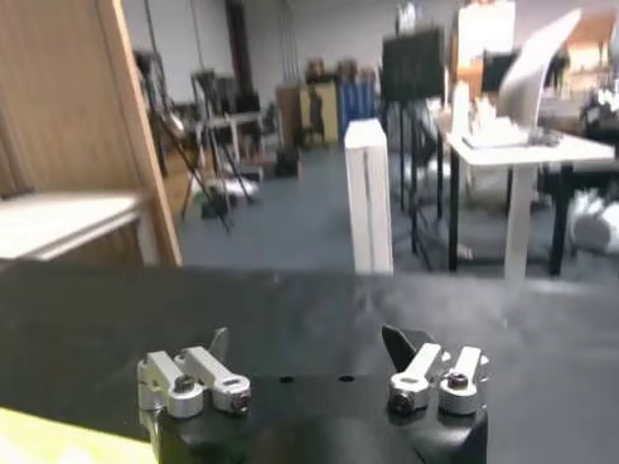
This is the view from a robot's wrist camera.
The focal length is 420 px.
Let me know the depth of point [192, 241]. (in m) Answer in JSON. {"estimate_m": 3.208}
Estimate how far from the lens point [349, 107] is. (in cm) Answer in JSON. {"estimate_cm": 613.6}
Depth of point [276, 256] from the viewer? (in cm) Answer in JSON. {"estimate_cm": 286.9}
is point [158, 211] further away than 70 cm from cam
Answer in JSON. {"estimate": true}
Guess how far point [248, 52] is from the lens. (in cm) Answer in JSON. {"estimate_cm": 621.8}
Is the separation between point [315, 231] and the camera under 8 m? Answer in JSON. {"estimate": true}
